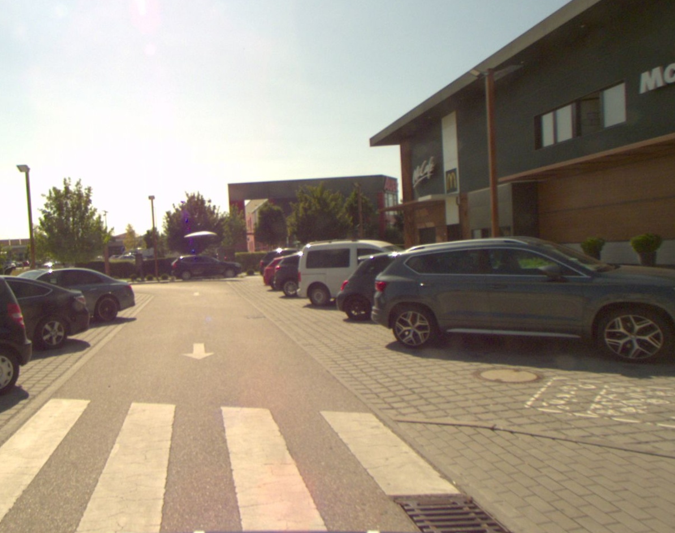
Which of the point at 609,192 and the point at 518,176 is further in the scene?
the point at 518,176

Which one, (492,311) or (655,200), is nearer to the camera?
(492,311)

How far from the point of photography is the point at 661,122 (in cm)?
1963

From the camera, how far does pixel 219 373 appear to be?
756cm

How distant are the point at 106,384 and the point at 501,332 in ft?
18.1

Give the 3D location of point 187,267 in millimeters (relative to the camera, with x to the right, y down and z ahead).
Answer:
(-9738, 38, 31849)

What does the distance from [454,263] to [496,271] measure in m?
1.36

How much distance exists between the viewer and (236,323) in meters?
13.1

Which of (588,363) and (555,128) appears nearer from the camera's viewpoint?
(588,363)

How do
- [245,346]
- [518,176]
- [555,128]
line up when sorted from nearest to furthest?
[245,346], [555,128], [518,176]

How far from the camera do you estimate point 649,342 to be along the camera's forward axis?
23.5ft

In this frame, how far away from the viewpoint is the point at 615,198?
2156 cm

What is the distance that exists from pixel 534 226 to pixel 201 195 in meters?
24.8

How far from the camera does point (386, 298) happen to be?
865 cm

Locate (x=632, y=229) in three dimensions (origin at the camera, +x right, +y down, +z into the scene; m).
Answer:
(9.45, -1.21, 20.89)

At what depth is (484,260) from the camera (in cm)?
821

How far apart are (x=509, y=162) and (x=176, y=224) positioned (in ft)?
74.5

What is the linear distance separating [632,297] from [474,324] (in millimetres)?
1751

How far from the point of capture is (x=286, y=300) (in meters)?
18.8

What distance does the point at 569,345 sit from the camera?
296 inches

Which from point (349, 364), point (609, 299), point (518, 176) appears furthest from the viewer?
point (518, 176)

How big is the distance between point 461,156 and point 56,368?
1076 inches

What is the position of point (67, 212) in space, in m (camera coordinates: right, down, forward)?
(-11.79, -2.41, 20.34)
